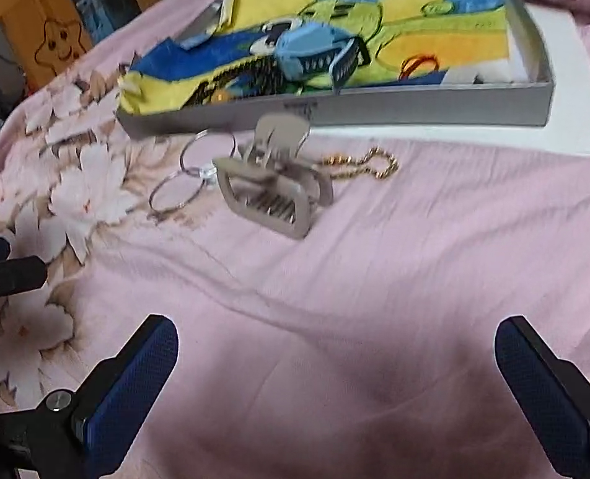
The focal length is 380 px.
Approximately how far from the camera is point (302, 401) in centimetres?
14.8

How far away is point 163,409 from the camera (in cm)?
15.9

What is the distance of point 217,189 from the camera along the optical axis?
0.801 ft

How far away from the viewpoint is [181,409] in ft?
0.517

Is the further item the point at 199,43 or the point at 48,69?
the point at 48,69

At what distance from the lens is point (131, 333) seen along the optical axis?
19.4 cm

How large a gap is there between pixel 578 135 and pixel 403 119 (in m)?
0.120

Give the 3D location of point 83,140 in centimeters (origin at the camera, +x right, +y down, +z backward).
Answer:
(-19.9, -8.6, -30.7)

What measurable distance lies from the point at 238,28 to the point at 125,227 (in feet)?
0.962

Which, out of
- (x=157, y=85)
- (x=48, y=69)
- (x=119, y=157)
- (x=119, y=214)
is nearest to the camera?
(x=119, y=214)

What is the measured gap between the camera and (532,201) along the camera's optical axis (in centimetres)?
17.2

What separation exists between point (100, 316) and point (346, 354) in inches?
5.89

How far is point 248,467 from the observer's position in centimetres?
13.5

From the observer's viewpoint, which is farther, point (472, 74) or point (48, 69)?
point (48, 69)

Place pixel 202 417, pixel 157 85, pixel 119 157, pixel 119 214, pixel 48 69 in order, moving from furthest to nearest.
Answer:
1. pixel 48 69
2. pixel 157 85
3. pixel 119 157
4. pixel 119 214
5. pixel 202 417

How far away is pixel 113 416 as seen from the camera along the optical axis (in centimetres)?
7.3

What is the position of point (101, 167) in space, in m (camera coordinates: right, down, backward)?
(-0.164, -0.057, -0.289)

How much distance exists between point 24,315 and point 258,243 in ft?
0.624

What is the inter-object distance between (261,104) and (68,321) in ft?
0.637

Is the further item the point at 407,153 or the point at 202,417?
the point at 407,153

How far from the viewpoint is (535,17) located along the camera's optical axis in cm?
27.4

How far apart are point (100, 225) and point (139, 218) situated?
0.121 feet

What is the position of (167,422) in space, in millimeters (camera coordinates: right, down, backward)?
(-60, 84, -155)
